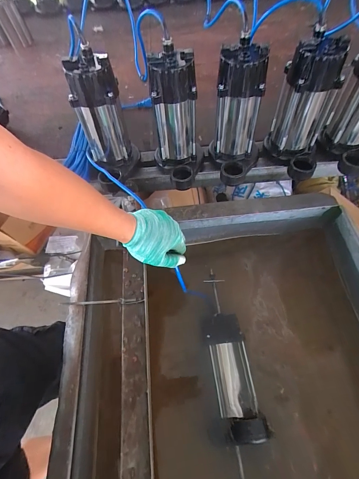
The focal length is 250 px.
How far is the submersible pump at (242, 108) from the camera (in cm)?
53.6
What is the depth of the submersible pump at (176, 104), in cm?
53.7
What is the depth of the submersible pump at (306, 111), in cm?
53.2
